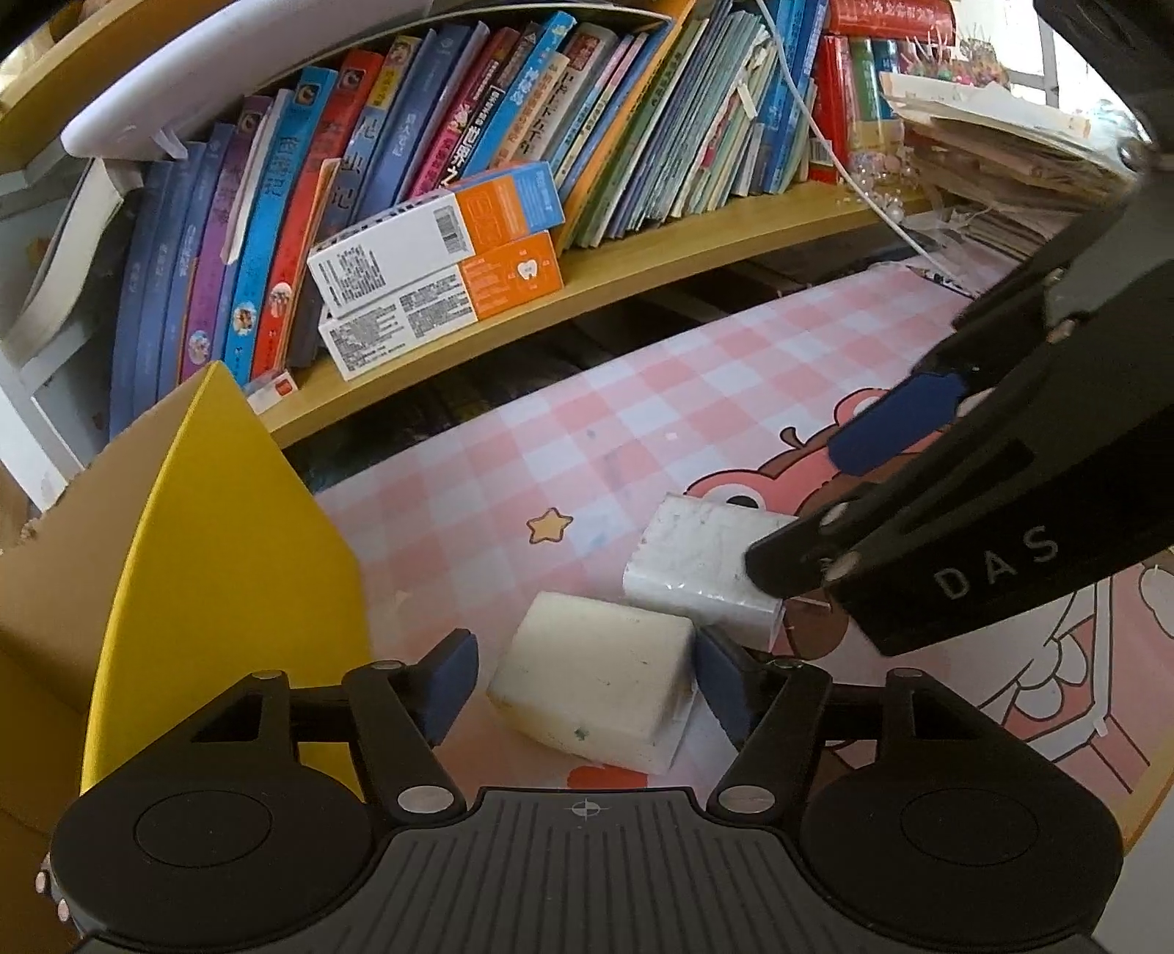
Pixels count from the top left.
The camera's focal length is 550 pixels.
Prompt: To grasp the white cube at (596, 680), what opening width is needed?
Response: about 2.2 in

Prompt: need distance the small white box at (413, 240) to the white cube at (596, 680)
Response: about 9.7 in

